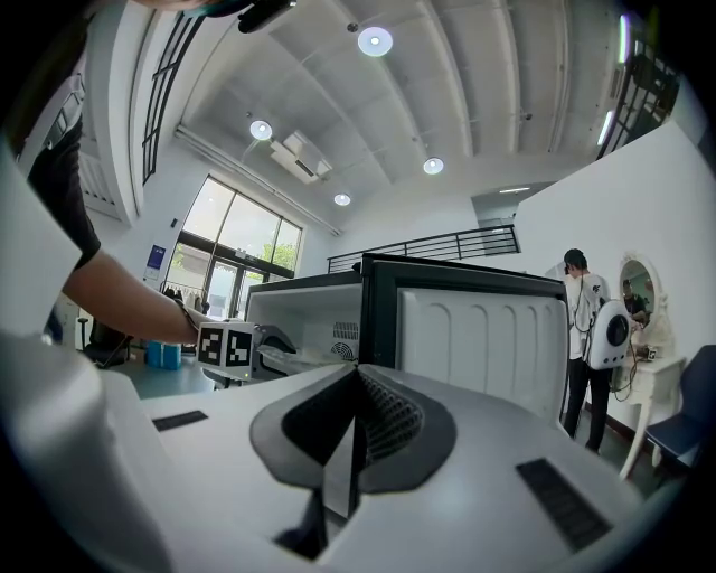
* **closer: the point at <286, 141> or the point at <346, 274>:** The point at <346, 274>
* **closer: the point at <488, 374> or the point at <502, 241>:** The point at <488, 374>
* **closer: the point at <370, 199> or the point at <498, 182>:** The point at <498, 182>
